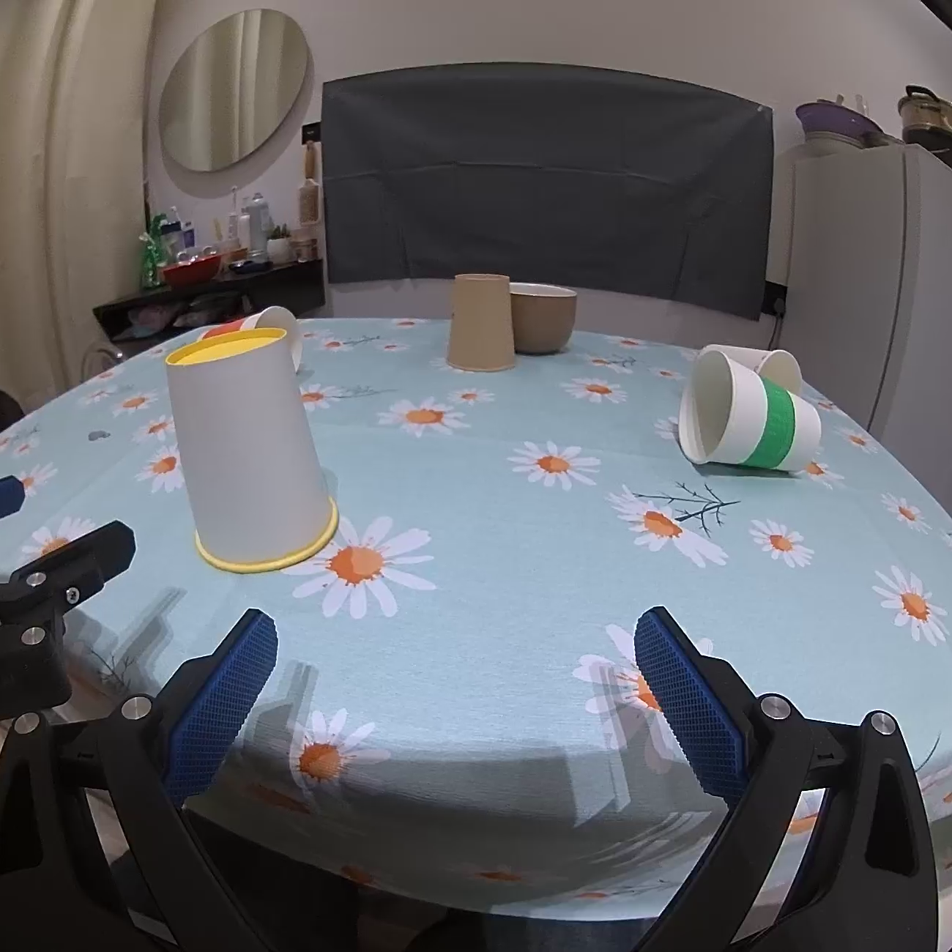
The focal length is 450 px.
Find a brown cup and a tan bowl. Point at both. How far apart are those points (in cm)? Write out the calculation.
Brown cup: pixel (481, 302), depth ≈ 38.3 cm
Tan bowl: pixel (543, 309), depth ≈ 42.1 cm
Offset across the image ≈ 6.6 cm
Depth offset = 42.1 - 38.3 = 3.8 cm
Distance = sqrt(offset across the image^2 + depth offset^2) = sqrt(6.6^2 + 3.8^2) = 7.6 cm
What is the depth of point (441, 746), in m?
0.12
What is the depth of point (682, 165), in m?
0.76
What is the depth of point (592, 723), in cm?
12.3
